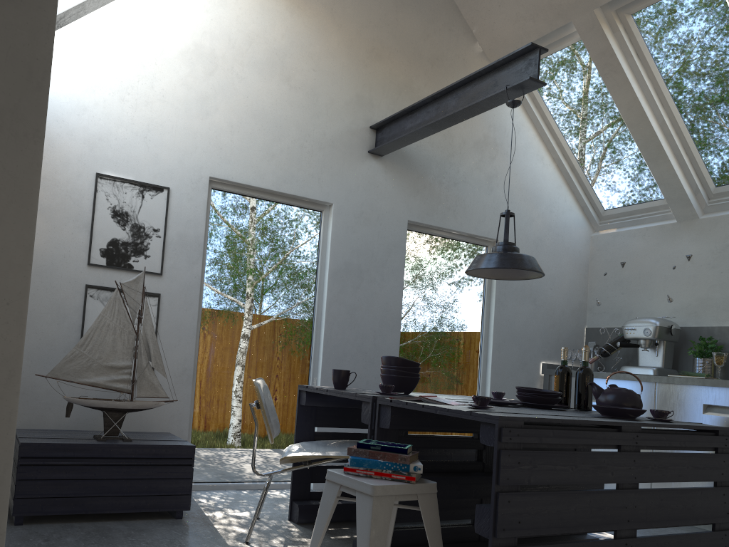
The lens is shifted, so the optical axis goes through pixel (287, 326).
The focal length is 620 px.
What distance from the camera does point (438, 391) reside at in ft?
17.0

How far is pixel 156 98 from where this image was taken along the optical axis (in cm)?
407

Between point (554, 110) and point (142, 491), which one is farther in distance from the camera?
point (554, 110)

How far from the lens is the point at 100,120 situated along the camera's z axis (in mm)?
3907

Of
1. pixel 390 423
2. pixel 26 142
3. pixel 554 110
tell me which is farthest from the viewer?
pixel 554 110

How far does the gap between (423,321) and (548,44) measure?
2447mm

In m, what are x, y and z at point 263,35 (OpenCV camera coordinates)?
(-0.15, -2.06, 4.42)

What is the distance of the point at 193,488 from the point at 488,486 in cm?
200

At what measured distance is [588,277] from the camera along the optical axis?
5.92 metres

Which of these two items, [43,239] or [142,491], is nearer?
[142,491]

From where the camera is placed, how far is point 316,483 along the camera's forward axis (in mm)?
4567

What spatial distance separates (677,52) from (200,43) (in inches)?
134

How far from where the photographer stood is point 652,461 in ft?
8.66

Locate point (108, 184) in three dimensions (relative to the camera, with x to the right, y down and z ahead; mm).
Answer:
(-1117, -897, 3918)

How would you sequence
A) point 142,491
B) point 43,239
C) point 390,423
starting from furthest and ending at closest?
point 43,239
point 142,491
point 390,423

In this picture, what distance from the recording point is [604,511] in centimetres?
250

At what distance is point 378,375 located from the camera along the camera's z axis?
15.8 feet

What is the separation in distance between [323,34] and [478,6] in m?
1.45

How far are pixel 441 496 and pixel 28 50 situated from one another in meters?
2.50

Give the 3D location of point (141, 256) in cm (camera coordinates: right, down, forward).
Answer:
(-94, -45, 400)

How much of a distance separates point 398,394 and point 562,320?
298cm

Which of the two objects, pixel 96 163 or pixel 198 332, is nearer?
pixel 96 163

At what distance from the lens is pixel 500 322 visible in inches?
213
